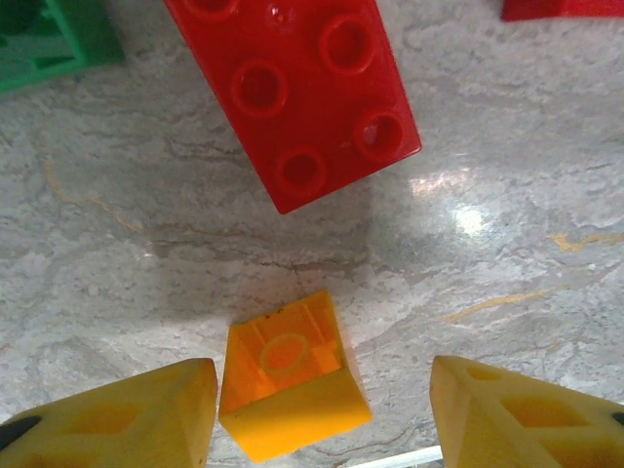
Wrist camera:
If the red lego near [302, 73] should be pushed away from the green brick near [51, 38], do the fingers go on its left or right side in the camera image? Answer: Left
To stretch a string straight from the camera to one object, which needs the longer string, the green brick near [51, 38] or the yellow lego near [291, 395]? Answer: The yellow lego
After mirroring the image left-to-right, on which side of the gripper, right or left, would the green brick near [51, 38] sit? Answer: Right
To touch the yellow lego near [291, 395], would the camera have to travel farther than the green brick near [51, 38] is from it? Answer: Yes
If you swept your eyes up from the bottom edge of the picture, which of the yellow lego near [291, 395] or the red lego near [302, 73] would you come to first? Answer: The yellow lego
